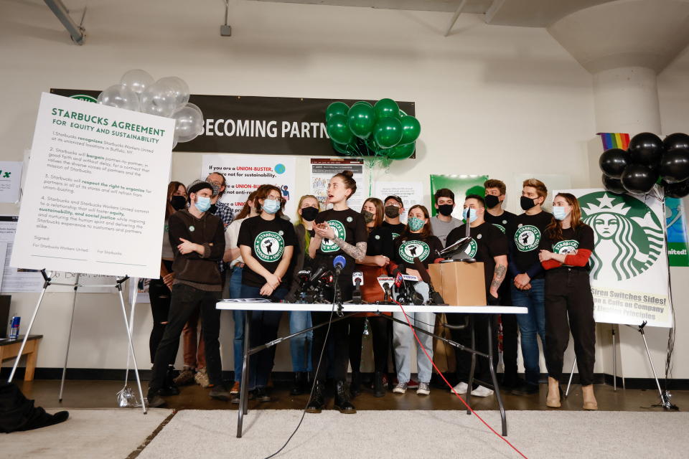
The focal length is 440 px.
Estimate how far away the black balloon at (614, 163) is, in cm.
357.2
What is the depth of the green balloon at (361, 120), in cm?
375.2
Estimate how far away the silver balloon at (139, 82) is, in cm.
332.8
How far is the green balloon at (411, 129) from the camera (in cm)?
388.5
